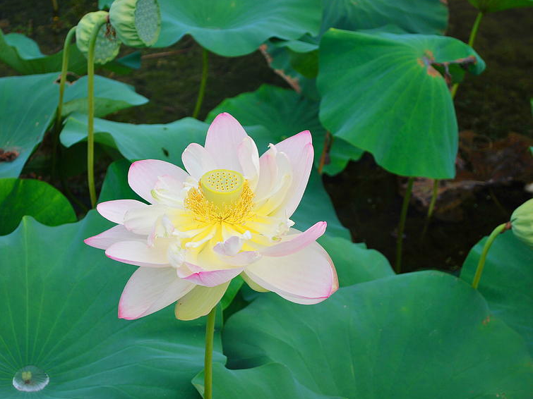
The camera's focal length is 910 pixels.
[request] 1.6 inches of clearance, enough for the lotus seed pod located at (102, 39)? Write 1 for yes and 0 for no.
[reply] 0
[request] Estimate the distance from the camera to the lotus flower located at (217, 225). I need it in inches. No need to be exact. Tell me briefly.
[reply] 31 inches from the camera.
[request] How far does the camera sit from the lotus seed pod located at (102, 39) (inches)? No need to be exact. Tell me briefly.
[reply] About 44 inches from the camera.
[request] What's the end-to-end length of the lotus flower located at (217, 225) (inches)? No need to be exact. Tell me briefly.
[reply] It measures roughly 8 inches.
